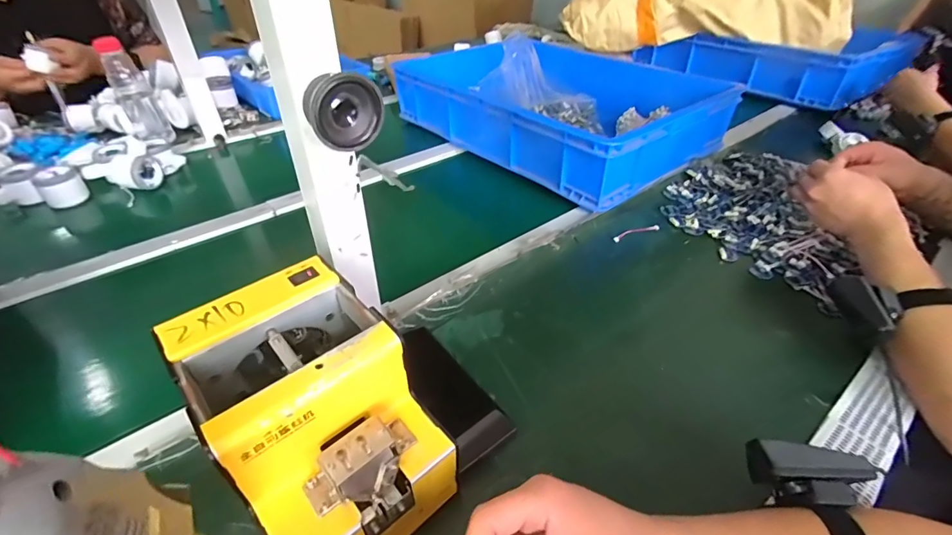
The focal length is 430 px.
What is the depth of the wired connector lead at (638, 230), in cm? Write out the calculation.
Opposite edges: (612, 239), (659, 225)
Actual size ≈ 7.4 cm
Size in the image = √((659 − 612)² + (239 − 225)²) = 49 px
Distance = focal length × actual size / size in the image = 430 × 7.4 / 49 = 64.9 cm
